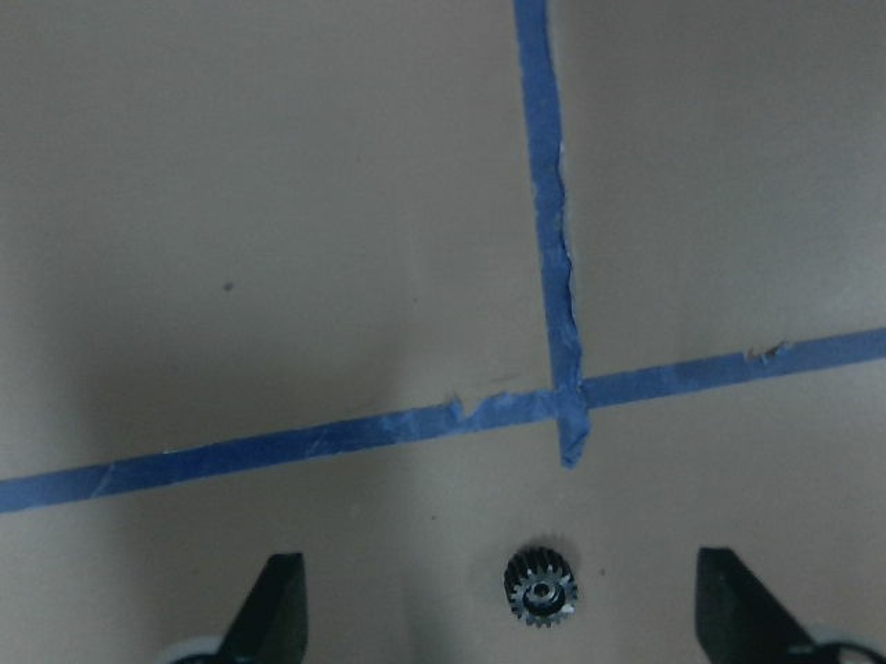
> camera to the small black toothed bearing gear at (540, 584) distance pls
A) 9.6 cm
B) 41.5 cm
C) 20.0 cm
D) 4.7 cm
C
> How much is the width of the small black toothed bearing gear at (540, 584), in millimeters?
21 mm
